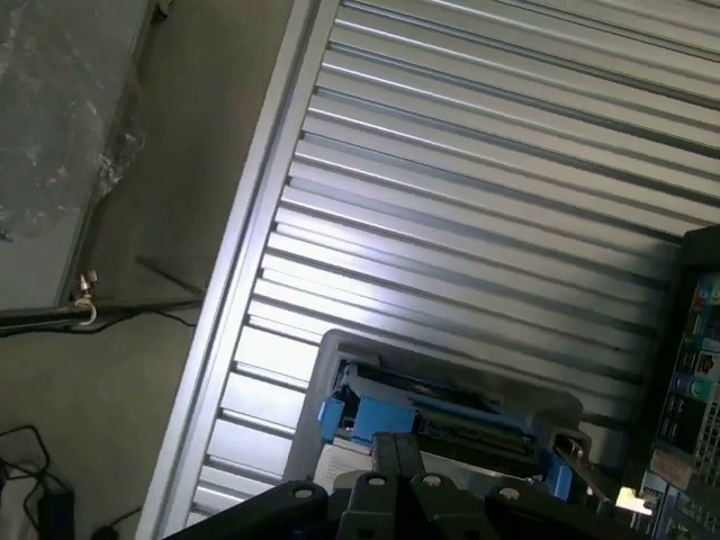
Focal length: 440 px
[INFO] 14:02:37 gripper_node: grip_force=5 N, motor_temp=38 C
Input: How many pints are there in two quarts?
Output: Four pints
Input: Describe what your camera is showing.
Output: Your black gripper is over a grey bin of blue-and-black computer parts on a ridged metal surface, with part of a computer case at the right and cables on the floor at the left.
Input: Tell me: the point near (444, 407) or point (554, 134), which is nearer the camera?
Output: the point near (444, 407)
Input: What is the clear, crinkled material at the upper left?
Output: It looks like a sheet or bag of transparent plastic.
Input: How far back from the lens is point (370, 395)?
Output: 0.205 metres
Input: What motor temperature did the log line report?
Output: 38 C
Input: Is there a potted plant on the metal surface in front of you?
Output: No, there is no potted plant on it.
